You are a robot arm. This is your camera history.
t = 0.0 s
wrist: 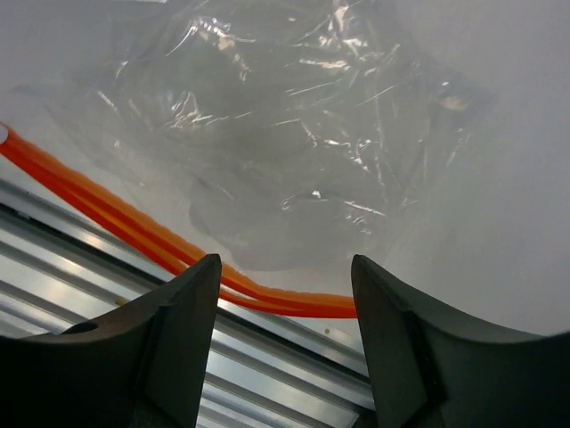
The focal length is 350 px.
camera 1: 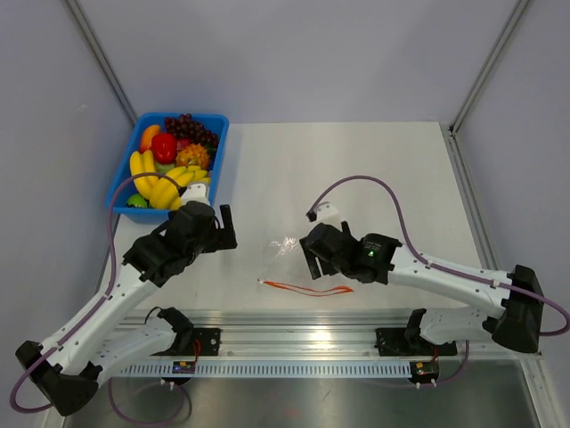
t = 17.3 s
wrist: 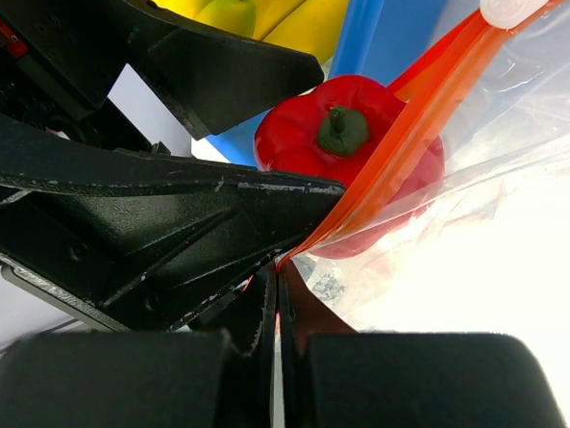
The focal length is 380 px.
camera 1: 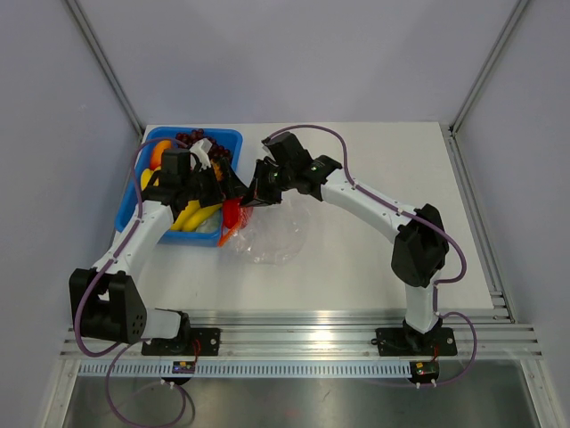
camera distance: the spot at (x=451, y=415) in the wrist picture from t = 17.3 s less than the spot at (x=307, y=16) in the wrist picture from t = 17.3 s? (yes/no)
yes
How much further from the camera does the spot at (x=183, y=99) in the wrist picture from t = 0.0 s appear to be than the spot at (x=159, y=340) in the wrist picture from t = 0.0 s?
16.2 cm
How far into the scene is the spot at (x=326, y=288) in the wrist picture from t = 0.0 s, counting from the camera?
27.9 cm
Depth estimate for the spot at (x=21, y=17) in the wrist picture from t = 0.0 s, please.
22.7 cm
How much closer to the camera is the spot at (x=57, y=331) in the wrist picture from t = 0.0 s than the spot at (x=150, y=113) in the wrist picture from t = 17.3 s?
30.6 cm
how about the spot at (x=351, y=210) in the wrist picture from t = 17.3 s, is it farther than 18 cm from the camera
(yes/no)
no
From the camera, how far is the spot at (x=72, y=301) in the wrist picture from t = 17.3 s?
10.6 cm
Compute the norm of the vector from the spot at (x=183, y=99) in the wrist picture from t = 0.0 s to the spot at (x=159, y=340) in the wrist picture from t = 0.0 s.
20.1 cm
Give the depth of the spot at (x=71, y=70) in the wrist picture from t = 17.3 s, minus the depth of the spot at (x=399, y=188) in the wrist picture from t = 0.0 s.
-12.3 cm
